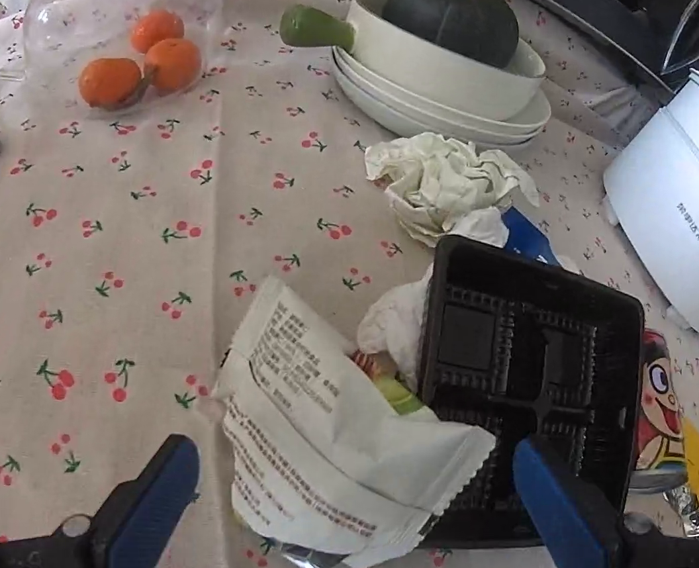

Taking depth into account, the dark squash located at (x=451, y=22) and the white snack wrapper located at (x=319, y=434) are 24.8 centimeters apart.
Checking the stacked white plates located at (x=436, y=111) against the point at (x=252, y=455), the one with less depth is the point at (x=252, y=455).
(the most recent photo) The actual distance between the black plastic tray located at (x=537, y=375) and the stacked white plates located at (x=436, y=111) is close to 16.3 centimeters.
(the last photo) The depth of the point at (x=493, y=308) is 15.3 centimeters.
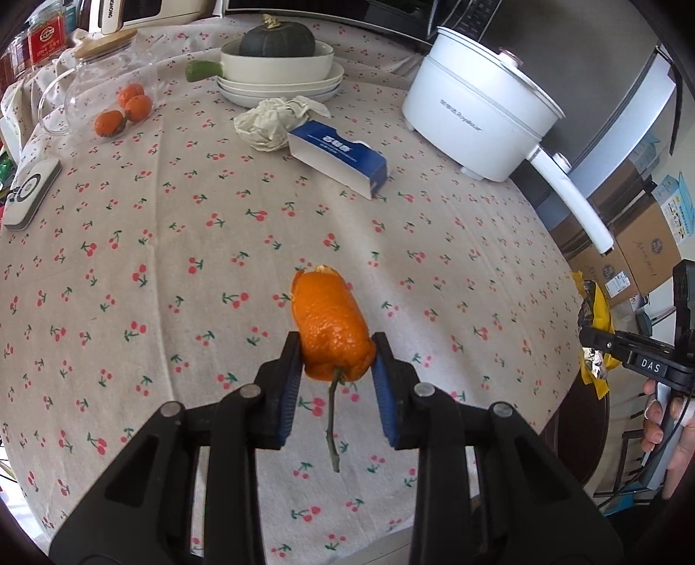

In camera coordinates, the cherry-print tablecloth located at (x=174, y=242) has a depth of 17.4 centimeters.
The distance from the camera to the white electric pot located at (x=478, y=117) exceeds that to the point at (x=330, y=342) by 16.2 centimeters.
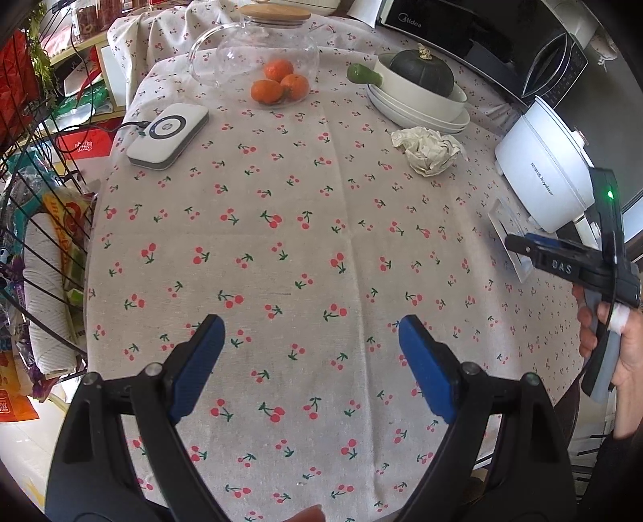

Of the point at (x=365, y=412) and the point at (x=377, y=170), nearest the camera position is the point at (x=365, y=412).
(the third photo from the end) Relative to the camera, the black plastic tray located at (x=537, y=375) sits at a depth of 15.0 centimeters.
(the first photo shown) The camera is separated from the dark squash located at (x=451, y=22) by 21.7 centimeters.
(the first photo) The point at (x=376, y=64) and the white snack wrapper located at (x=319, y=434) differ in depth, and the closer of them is the white snack wrapper located at (x=319, y=434).
